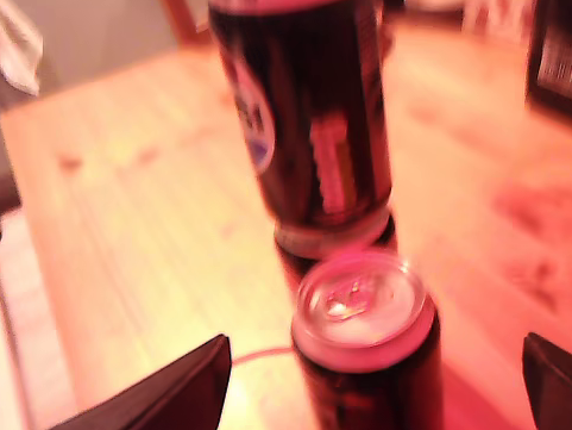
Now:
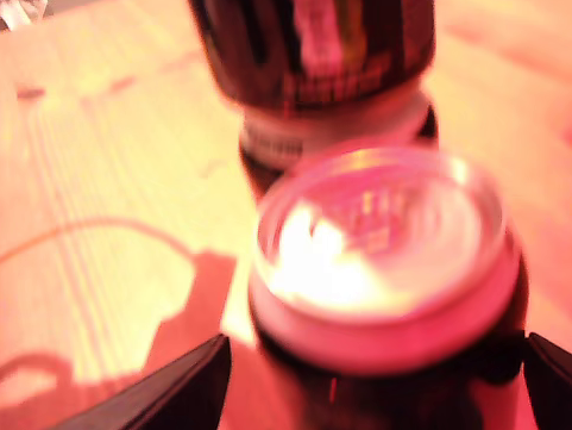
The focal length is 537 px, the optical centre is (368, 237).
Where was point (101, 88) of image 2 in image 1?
[131, 159]
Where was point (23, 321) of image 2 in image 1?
[101, 349]
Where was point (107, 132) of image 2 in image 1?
[142, 199]
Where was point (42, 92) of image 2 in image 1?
[80, 162]
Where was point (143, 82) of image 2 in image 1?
[165, 154]
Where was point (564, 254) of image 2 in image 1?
[486, 293]
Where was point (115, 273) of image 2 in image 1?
[166, 312]
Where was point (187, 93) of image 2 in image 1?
[203, 165]
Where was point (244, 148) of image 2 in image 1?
[277, 240]
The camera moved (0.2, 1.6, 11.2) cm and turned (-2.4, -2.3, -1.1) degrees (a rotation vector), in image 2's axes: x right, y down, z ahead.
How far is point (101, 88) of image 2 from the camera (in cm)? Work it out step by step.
Match in image 1: (131, 159)
Lens distortion: small
Without the rotation = (131, 159) rotated by (2.4, 2.3, 1.1) degrees = (156, 133)
Shift in x = 156 - 101 = 55 px
Pixels from centre = 156 - 368 = -212 px
Depth = (focal length · move right - pixels from centre · move ahead) / shift = (537 · 0.2 - (-212) · 11.2) / 55 = (107.4 - (-2374.4)) / 55 = 2481.8 / 55 = 45.1 cm
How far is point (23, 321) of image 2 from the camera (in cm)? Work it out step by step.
Match in image 1: (101, 349)
Lens distortion: small
Without the rotation = (101, 349) rotated by (2.4, 2.3, 1.1) degrees = (127, 319)
Shift in x = 127 - 23 = 104 px
Pixels from centre = 127 - 368 = -241 px
Depth = (focal length · move right - pixels from centre · move ahead) / shift = (537 · 0.2 - (-241) · 11.2) / 104 = (107.4 - (-2699.2)) / 104 = 2806.6 / 104 = 27.0 cm
